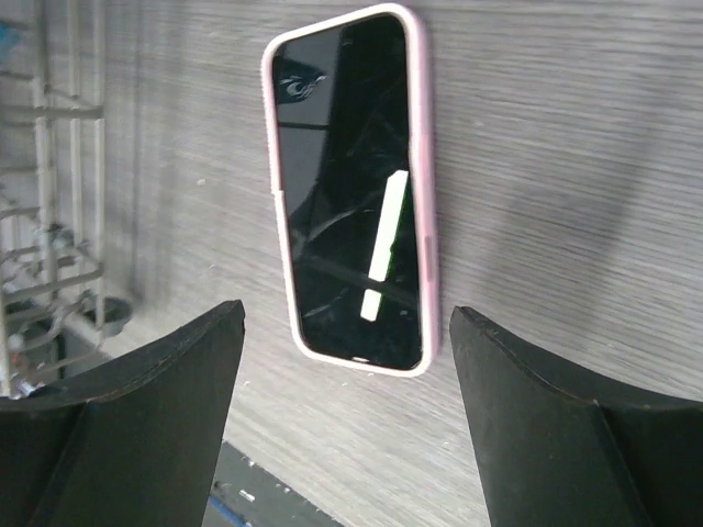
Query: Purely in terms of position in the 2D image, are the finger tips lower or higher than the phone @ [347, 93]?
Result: lower
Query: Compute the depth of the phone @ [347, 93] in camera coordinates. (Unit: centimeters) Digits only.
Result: 17.6
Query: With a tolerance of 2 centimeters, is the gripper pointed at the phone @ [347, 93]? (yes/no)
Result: no
